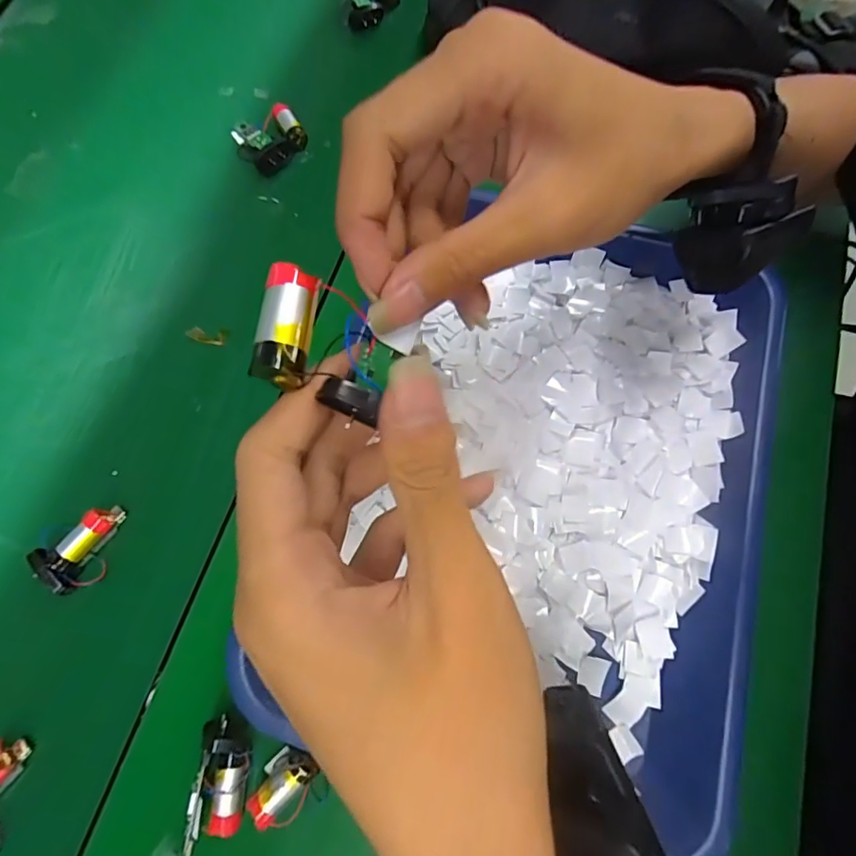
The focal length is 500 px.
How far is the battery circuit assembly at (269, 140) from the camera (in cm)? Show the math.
Opposite edges: (242, 158), (300, 122)
True size ≈ 5.4 cm
Size in pixels = √((300 - 242)² + (158 - 122)²) = 68 px
Depth = focal length · true size / size in pixels = 500 · 5.4 / 68 = 39.7 cm
